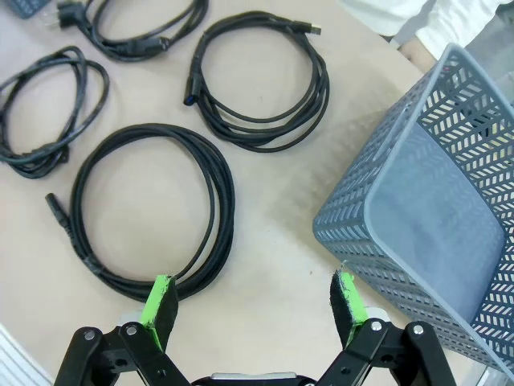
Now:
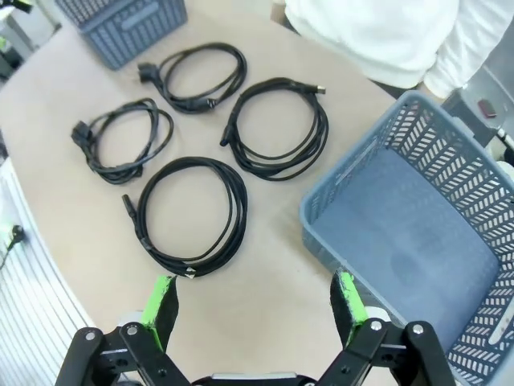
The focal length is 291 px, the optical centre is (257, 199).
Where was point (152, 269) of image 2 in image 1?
[108, 299]
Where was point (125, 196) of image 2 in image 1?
[50, 196]
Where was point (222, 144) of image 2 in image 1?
[186, 103]
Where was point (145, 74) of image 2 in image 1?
[67, 15]
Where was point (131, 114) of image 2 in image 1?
[48, 72]
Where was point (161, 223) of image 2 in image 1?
[108, 229]
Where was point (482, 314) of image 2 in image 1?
[498, 291]
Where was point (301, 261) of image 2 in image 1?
[313, 261]
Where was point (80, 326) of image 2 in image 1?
[31, 358]
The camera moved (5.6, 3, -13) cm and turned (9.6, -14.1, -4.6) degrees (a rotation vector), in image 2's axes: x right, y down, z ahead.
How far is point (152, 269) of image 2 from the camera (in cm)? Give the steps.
In image 1: (108, 299)
Lens distortion: too large to triangulate
Depth: about 38.5 cm
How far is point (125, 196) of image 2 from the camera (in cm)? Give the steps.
In image 1: (50, 196)
Lens distortion: too large to triangulate
Depth: about 40.4 cm
